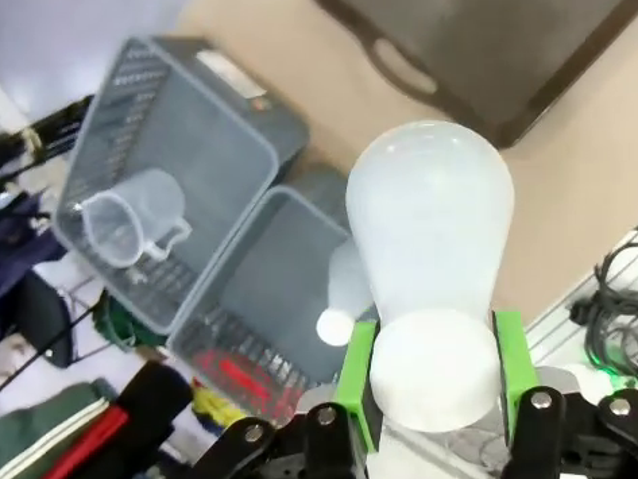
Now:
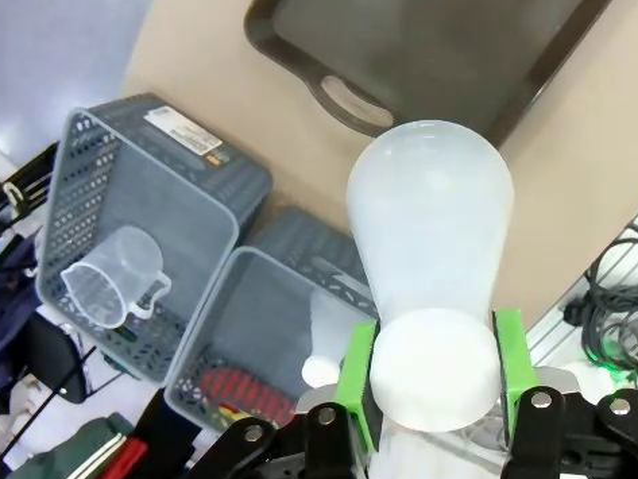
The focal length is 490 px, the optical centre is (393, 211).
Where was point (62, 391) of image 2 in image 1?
[48, 354]
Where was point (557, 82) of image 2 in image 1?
[594, 72]
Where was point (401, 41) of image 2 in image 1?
[454, 15]
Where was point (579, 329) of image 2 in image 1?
[583, 330]
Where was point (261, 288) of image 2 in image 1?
[281, 245]
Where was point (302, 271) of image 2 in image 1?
[336, 218]
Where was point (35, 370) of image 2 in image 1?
[23, 328]
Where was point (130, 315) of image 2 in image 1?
[144, 254]
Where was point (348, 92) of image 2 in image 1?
[398, 57]
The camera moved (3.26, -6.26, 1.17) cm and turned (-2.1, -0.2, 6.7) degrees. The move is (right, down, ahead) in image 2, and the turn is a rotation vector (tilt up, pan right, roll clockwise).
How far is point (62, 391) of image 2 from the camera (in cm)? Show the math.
Match in image 1: (48, 354)
Lens distortion: too large to triangulate
Depth ~ 160.2 cm
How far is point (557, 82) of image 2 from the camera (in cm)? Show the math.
Match in image 1: (594, 72)
Lens distortion: too large to triangulate
Depth ~ 47.2 cm
